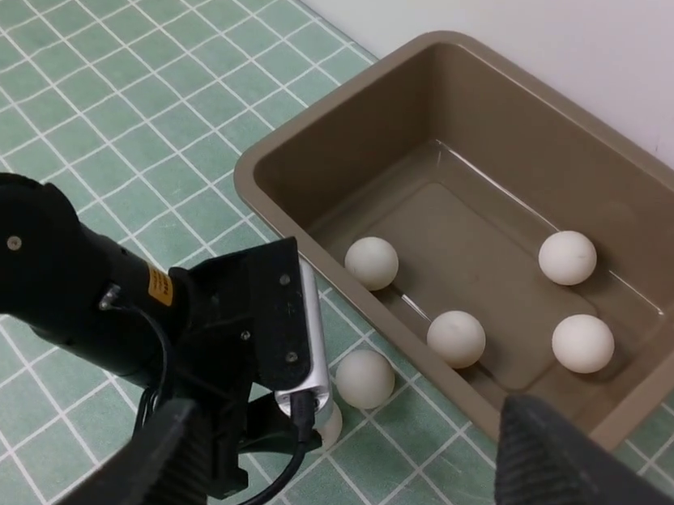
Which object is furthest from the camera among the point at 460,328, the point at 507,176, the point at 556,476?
the point at 507,176

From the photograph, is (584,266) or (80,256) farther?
(584,266)

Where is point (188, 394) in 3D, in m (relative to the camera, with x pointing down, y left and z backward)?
(0.070, 0.073, -0.361)

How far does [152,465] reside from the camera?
0.092 metres

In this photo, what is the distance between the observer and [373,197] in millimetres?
603

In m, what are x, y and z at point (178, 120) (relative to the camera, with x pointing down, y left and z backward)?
(-0.117, 0.141, -0.654)

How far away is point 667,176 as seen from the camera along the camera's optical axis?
0.497 m

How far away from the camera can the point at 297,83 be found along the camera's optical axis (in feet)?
2.231

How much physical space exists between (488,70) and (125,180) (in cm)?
30.8

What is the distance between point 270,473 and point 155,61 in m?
0.410

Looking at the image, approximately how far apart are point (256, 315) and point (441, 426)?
0.649 ft

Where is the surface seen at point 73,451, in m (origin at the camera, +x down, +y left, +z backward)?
(0.134, 0.177, -0.491)

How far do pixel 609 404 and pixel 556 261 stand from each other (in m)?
0.109

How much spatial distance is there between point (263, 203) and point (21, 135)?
284 mm

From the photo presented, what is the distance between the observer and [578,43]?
0.510 m

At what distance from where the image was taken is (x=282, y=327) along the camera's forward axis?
0.352 m

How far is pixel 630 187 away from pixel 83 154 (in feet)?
1.446

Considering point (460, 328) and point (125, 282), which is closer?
point (125, 282)

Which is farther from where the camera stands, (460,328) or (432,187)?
(432,187)

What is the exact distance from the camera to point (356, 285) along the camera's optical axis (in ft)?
1.492

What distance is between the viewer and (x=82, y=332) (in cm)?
32.1

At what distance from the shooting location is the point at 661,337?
0.522 m

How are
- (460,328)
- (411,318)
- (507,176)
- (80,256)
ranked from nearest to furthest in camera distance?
(80,256)
(460,328)
(411,318)
(507,176)
